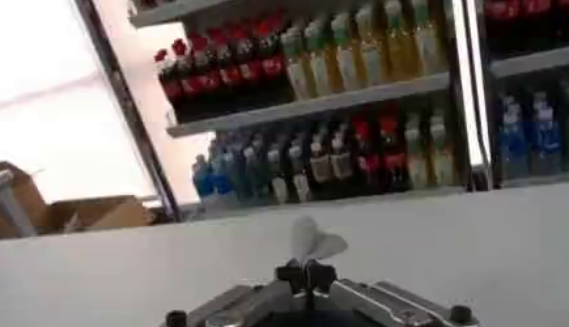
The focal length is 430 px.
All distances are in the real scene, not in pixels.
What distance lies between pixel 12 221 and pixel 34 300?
90.8 centimetres

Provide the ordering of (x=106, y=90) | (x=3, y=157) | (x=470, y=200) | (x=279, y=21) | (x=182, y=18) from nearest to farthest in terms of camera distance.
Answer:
(x=470, y=200) → (x=279, y=21) → (x=182, y=18) → (x=106, y=90) → (x=3, y=157)

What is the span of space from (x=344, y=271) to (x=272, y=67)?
37.16 inches

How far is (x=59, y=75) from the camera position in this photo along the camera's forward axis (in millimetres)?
2336

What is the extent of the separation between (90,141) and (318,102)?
171.9 cm

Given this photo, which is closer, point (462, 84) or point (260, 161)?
point (462, 84)

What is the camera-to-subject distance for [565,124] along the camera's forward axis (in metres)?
1.059

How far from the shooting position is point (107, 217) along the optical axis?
7.151ft

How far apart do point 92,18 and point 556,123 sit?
1979 millimetres

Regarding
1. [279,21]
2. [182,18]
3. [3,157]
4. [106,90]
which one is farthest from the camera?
[3,157]

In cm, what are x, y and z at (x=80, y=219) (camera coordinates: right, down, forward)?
(-118.7, 32.5, 252.7)

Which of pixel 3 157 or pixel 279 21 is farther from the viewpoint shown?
pixel 3 157

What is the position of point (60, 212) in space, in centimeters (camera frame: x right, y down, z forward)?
(-132.9, 29.3, 258.3)

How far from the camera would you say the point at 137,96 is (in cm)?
222.2

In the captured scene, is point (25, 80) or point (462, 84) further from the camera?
point (25, 80)

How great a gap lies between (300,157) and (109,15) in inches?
52.44

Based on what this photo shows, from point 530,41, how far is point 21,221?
147.9 cm

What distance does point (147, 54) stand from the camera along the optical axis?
2.107 metres

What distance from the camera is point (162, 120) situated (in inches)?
88.17

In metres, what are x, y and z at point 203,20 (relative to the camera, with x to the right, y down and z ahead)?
(-0.294, -0.519, 1.603)

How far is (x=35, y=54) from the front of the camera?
7.625 ft

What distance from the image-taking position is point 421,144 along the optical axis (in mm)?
1207

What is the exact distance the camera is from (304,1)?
57.92 inches
